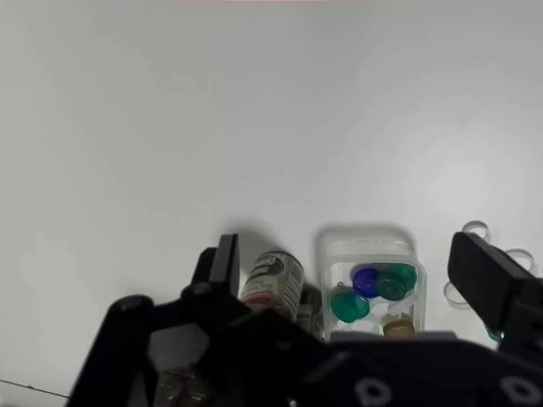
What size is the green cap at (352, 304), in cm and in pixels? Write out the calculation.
Actual size ≈ 4.7 cm
Endpoints: (333, 312), (366, 299)
Size in pixels = sqrt((366 - 333)^2 + (312 - 299)^2) = 35 px
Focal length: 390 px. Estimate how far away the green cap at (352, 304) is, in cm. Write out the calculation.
Depth = focal length * actual size / size in pixels = 390 * 4.7 / 35 = 52.4 cm
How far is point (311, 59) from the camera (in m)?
0.40
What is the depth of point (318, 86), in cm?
40.8
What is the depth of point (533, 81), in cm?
36.4
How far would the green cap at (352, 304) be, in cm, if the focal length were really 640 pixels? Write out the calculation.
Depth = focal length * actual size / size in pixels = 640 * 4.7 / 35 = 85.9 cm
